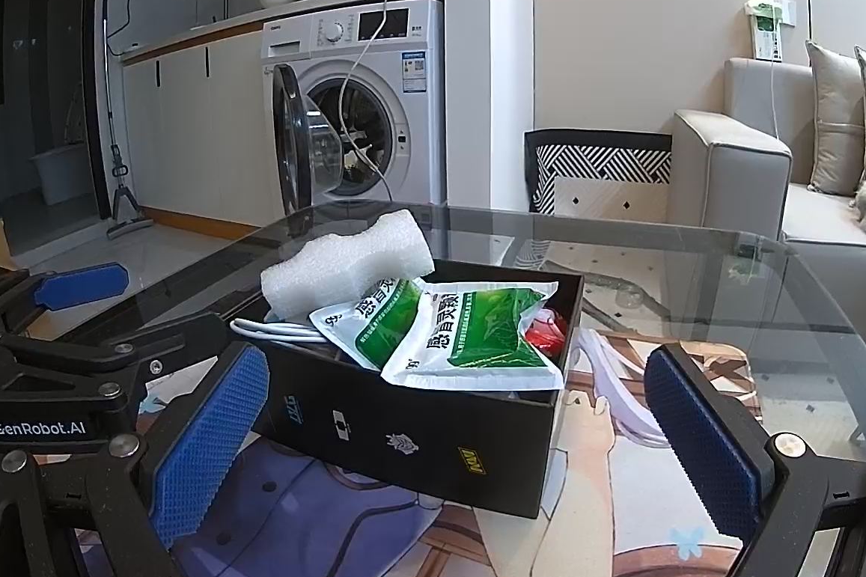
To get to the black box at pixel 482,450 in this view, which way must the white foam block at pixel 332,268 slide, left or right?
Right
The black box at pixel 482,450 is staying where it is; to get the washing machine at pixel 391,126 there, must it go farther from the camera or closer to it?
Closer
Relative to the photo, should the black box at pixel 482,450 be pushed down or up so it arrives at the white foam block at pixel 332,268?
Up
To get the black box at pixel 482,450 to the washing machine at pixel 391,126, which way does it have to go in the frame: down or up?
Up
